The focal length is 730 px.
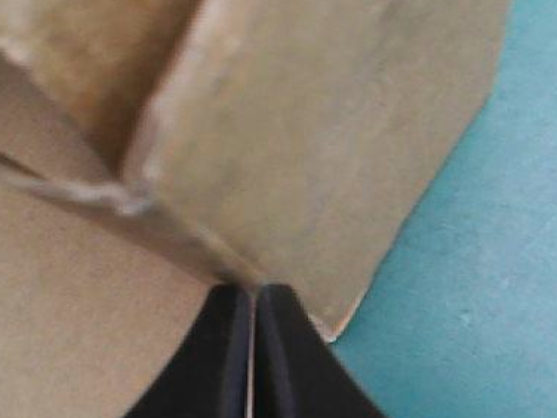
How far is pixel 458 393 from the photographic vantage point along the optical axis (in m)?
0.23

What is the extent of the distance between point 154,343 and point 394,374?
0.08m

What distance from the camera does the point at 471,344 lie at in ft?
0.76

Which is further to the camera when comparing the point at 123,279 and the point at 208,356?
the point at 123,279

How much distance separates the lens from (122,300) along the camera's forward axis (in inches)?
10.00

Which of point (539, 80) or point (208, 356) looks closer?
point (208, 356)

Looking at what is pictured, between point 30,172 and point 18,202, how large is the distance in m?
0.01

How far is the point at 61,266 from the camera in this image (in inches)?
10.28

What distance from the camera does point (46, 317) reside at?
25.8cm

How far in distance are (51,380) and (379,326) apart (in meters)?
0.11

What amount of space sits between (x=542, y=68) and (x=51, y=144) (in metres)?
0.18

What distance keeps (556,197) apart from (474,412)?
0.232 ft

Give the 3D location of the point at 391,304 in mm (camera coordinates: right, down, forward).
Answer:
(36, 30, 239)

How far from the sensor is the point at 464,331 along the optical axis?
0.766ft

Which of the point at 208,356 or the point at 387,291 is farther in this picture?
the point at 387,291

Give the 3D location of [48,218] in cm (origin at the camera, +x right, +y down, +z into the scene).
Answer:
(-8.5, 0.4, 26.7)

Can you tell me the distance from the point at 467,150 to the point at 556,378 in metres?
0.07

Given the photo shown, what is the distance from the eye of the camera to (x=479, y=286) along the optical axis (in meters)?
0.23

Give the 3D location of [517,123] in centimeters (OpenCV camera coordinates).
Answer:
(7.8, -2.8, 24.3)

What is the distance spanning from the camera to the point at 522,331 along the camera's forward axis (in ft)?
0.76

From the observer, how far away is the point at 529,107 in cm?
24.4
